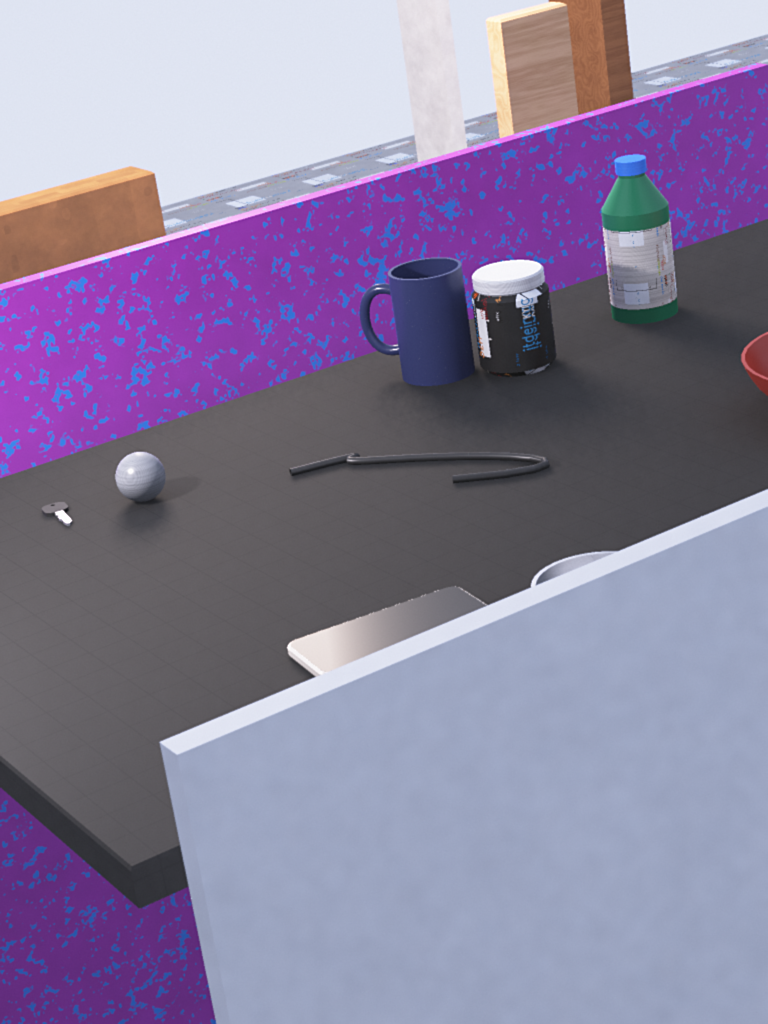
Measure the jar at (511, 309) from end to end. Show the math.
True size ≈ 11.0 cm
Edge pixels: (506, 261), (520, 375)
Size in pixels = √((520 − 506)² + (375 − 261)²) = 115 px
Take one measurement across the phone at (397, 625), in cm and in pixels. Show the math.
True size ≈ 14.2 cm
Edge pixels: (297, 661), (476, 598)
Size in pixels = √((476 − 297)² + (661 − 598)²) = 190 px
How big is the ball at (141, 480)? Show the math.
True size ≈ 4.2 cm
Edge pixels: (141, 452), (141, 501)
Size in pixels = 501 − 452 = 49 px
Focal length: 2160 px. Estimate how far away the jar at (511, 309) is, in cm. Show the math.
Depth = focal length × true size ÷ size in pixels = 2160 × 11.0 ÷ 115 = 206.6 cm
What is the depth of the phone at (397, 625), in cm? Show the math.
Depth = focal length × true size ÷ size in pixels = 2160 × 14.2 ÷ 190 = 161.4 cm
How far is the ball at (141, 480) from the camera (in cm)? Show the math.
Depth = focal length × true size ÷ size in pixels = 2160 × 4.2 ÷ 49 = 185.1 cm
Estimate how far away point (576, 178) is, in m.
2.504
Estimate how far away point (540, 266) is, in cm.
201.6
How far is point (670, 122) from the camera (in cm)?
255.9
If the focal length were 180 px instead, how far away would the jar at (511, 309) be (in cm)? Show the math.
Depth = focal length × true size ÷ size in pixels = 180 × 11.0 ÷ 115 = 17.2 cm
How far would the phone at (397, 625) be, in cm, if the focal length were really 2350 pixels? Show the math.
Depth = focal length × true size ÷ size in pixels = 2350 × 14.2 ÷ 190 = 175.6 cm
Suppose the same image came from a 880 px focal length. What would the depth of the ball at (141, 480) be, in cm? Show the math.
Depth = focal length × true size ÷ size in pixels = 880 × 4.2 ÷ 49 = 75.4 cm
